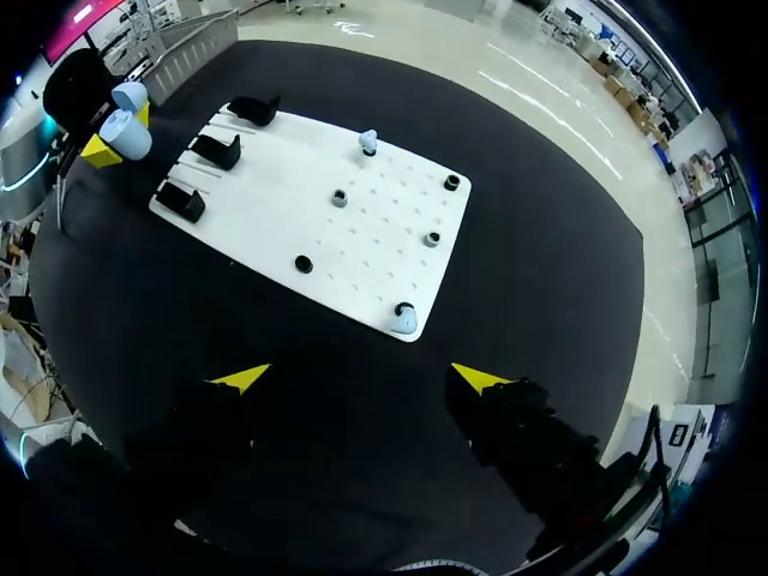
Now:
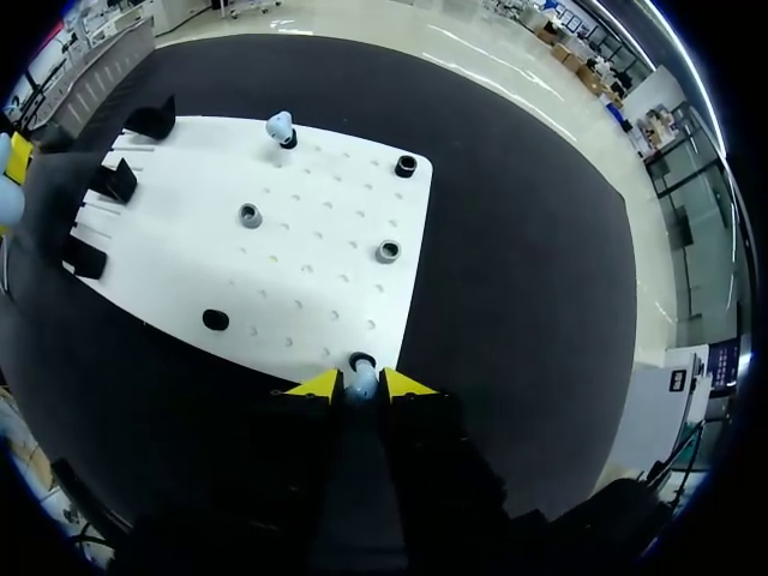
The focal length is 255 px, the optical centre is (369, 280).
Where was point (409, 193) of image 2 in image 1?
[452, 202]
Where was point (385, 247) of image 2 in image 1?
[431, 235]
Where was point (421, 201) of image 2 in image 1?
[460, 209]
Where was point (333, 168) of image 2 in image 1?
[400, 176]
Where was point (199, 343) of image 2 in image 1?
[284, 281]
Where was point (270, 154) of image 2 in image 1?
[356, 157]
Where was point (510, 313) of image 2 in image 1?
[516, 303]
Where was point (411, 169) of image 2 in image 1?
[455, 185]
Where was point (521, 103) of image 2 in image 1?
[556, 138]
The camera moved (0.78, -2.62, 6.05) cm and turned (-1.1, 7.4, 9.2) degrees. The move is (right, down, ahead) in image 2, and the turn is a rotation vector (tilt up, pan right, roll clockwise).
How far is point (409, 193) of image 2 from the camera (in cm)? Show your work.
In image 1: (452, 202)
Lens distortion: small
Without the rotation = (452, 202) rotated by (1.1, -7.4, -9.2) degrees = (404, 190)
Parallax in x = 404 − 409 = -5 px, too small to triangulate
Depth by eye ≈ 15.5 cm
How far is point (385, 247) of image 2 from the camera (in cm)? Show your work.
In image 1: (431, 235)
Lens distortion: small
Without the rotation = (431, 235) rotated by (1.1, -7.4, -9.2) degrees = (389, 224)
Parallax in y = 224 − 247 = -23 px
Pixels from centre = 224 − 280 = -56 px
Depth = (focal length × move down − pixels from centre × move ahead) ÷ parallax = (255 × (-2.62) − (-56) × 6.05) ÷ (-23) = (-668.1 − (-338.8)) ÷ (-23) = -329.3 ÷ (-23) = 14.3 cm
